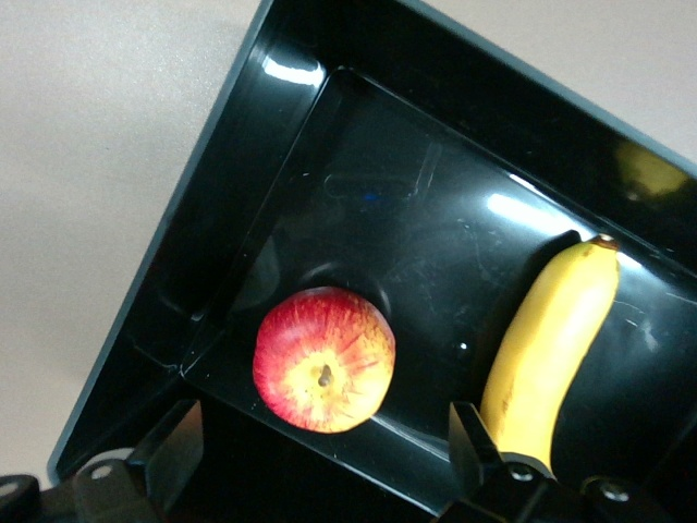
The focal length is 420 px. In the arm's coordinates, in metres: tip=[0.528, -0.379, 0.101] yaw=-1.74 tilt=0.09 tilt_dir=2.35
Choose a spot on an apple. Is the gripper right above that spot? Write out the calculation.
Apple: pixel (322, 365)
Going straight down, the gripper lands at: (334, 384)
Gap right in the picture ≈ -0.005 m
Gap up in the picture ≈ 0.009 m
Picture right, in the arm's axes = (cos(yaw), sin(yaw)) = (cos(-1.74), sin(-1.74)) = (-0.168, -0.986)
Picture up, in the arm's axes = (-sin(yaw), cos(yaw)) = (0.986, -0.168)
Move = gap right × picture right + gap up × picture up = -0.005 × (-0.168, -0.986) + 0.009 × (0.986, -0.168) = (0.010, 0.003) m
New position = tip + move = (0.528, -0.379) + (0.010, 0.003) = (0.538, -0.376) m
Length of the move = √(0.010² + 0.003²) = 0.010 m
Lined up (within 0.02 m)? 0.010 < 0.02, so yes
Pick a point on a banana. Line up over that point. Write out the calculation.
Banana: pixel (560, 316)
Going straight down, the gripper lands at: (334, 384)
Gap right in the picture ≈ 0.115 m
Gap up in the picture ≈ 0.025 m
Picture right, in the arm's axes = (cos(yaw), sin(yaw)) = (cos(-1.74), sin(-1.74)) = (-0.168, -0.986)
Picture up, in the arm's axes = (-sin(yaw), cos(yaw)) = (0.986, -0.168)
Move = gap right × picture right + gap up × picture up = 0.115 × (-0.168, -0.986) + 0.025 × (0.986, -0.168) = (0.005, -0.118) m
New position = tip + move = (0.528, -0.379) + (0.005, -0.118) = (0.533, -0.497) m
Length of the move = √(0.005² + (-0.118)²) = 0.118 m
Lined up to begin with (within 0.02 m)? 0.118 ≥ 0.02, so no
